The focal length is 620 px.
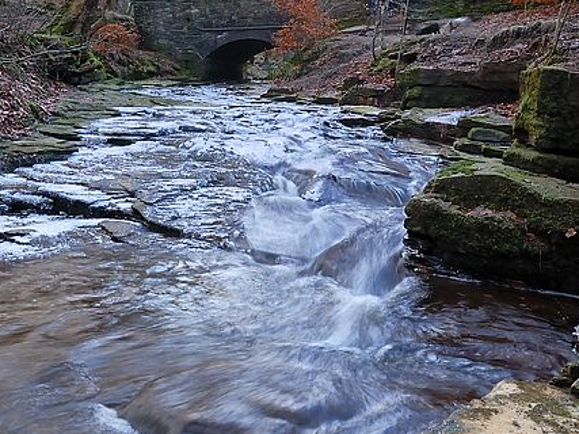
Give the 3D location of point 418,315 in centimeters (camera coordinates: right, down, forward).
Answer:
(81, 63, 422)

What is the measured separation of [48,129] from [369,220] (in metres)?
4.85

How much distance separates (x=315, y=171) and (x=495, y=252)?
130 inches

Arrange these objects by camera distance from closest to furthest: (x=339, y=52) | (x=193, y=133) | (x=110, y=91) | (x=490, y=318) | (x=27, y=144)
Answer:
(x=490, y=318), (x=27, y=144), (x=193, y=133), (x=110, y=91), (x=339, y=52)

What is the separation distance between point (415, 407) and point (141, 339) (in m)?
1.48

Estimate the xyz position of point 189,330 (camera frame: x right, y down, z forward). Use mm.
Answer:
(-608, 674, 3699)

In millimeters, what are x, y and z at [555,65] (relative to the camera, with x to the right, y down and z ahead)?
(2245, -1313, 5680)

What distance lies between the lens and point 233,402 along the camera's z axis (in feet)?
9.81

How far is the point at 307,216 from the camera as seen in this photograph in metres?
6.23

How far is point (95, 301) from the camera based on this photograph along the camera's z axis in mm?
3834

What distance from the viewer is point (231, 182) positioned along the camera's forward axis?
7103 mm

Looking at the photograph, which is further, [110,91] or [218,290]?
[110,91]

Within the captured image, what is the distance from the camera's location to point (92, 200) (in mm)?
5636

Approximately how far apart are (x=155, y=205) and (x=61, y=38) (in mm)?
8374

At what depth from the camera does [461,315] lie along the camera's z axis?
4.18 meters

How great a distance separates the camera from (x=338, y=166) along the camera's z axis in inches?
311

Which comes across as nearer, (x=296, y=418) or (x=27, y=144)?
(x=296, y=418)

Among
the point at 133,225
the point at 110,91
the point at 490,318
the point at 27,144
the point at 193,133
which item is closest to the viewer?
the point at 490,318

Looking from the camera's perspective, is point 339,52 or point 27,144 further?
point 339,52

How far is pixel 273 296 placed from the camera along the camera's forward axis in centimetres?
443

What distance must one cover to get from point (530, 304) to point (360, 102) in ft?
33.9

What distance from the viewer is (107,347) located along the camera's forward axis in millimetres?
3308

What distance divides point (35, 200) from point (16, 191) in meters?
0.27
